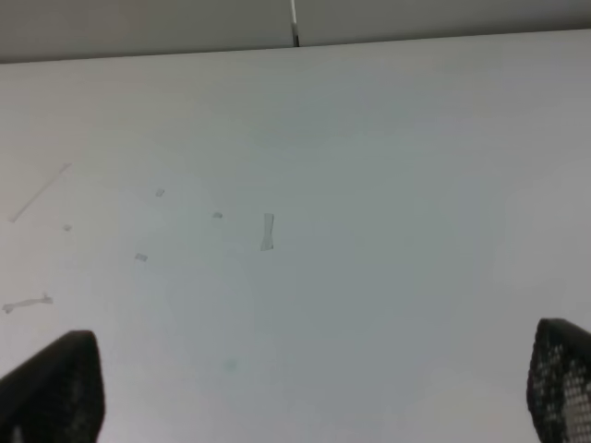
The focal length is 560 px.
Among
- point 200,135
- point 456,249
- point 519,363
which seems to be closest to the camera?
point 519,363

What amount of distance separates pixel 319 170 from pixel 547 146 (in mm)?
206

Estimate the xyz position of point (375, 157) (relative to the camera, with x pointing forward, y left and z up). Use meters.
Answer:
(0.526, -0.073, 0.061)

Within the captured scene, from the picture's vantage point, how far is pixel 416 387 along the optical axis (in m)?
0.382

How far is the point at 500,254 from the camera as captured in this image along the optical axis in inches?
17.46

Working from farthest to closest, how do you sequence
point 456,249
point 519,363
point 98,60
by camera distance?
point 98,60 > point 456,249 > point 519,363

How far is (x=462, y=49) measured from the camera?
24.37 inches

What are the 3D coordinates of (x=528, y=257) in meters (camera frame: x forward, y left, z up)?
(0.439, -0.179, -0.028)

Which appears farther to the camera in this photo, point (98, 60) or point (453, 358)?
point (98, 60)

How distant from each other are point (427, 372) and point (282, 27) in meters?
0.409

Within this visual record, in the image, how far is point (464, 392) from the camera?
14.82 inches

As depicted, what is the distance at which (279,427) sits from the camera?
0.374m

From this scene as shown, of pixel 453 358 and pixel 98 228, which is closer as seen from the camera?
pixel 453 358

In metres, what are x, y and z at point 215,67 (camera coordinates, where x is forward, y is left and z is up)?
(0.643, 0.094, 0.176)

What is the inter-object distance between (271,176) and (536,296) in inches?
9.71

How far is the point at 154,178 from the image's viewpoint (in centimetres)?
53.3

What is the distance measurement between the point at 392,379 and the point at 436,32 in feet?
1.332

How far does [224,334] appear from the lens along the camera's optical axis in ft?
1.385

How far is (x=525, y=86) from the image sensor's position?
22.41 inches

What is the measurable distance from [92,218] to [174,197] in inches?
2.97

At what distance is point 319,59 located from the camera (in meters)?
0.634

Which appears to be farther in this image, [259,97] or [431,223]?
[259,97]

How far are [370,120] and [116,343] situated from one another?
12.36 inches
